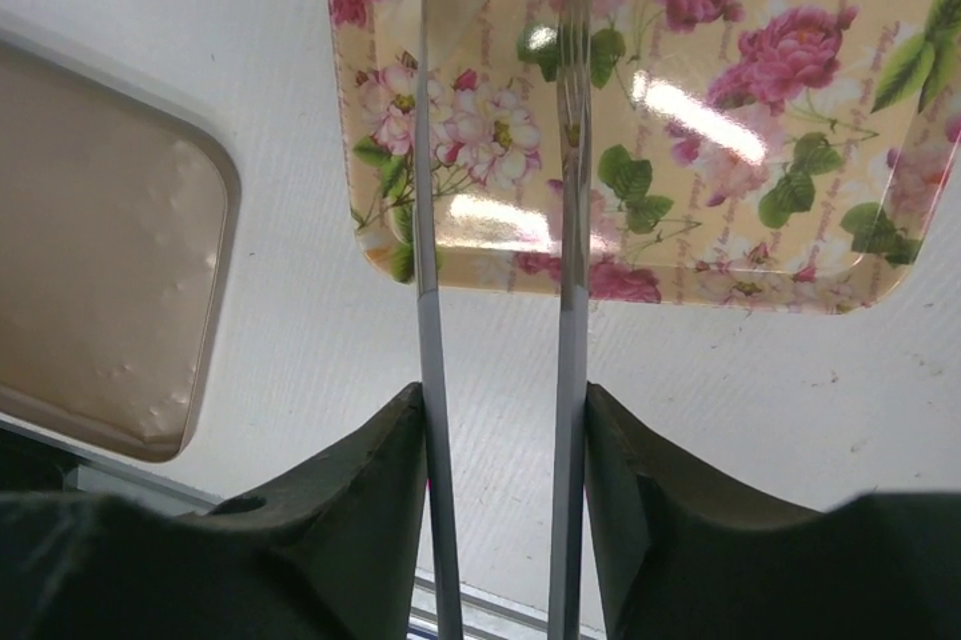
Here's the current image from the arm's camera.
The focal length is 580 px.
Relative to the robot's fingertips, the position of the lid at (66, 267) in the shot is higher.
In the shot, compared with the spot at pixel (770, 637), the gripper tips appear higher.
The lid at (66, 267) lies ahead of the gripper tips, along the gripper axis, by 108 mm.
